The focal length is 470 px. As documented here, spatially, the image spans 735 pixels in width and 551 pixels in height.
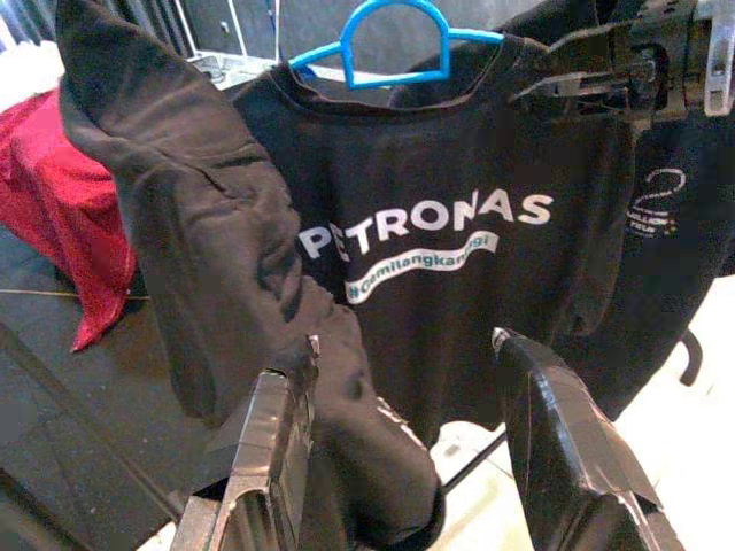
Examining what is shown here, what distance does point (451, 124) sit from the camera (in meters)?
0.349

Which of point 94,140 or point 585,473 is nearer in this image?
point 585,473

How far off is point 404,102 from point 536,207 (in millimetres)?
148

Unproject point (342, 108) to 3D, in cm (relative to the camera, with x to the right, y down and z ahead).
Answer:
(-1.9, -12.0, 34.0)

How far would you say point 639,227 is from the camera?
50.5cm

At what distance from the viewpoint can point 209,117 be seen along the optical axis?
226 millimetres

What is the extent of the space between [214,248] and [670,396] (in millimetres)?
1042

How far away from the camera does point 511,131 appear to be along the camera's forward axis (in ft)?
1.179

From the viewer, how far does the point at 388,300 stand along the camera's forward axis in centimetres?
45.0

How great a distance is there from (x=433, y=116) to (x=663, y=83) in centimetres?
14.6

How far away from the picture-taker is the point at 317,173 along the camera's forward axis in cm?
36.8

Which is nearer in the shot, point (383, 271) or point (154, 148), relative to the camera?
point (154, 148)

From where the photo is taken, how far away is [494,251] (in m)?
0.440

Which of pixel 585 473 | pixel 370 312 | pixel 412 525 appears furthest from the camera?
pixel 370 312

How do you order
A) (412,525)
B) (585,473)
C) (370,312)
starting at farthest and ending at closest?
(370,312), (412,525), (585,473)

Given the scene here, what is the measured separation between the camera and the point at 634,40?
0.821ft

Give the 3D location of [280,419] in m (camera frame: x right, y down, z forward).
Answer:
(-0.014, 0.024, 0.077)

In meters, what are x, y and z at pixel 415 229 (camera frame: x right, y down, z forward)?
(0.041, -0.039, 0.408)

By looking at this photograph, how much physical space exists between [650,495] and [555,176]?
0.364 meters

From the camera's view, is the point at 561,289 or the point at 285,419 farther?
the point at 561,289

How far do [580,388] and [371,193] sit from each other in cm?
30.9

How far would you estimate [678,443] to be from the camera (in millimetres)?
873

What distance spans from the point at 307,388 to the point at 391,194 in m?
0.300
